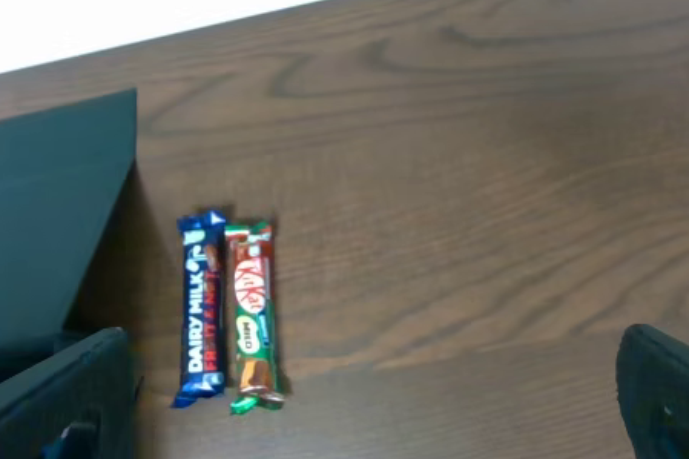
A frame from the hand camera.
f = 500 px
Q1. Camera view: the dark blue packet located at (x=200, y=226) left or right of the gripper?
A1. Hmm, left.

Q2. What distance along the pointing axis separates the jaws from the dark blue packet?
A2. The dark blue packet is 282 millimetres ahead.

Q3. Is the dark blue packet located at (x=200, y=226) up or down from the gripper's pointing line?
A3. You'd move down.

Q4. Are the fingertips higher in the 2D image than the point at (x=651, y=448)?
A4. Yes.

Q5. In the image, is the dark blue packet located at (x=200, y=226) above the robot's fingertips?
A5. Yes.

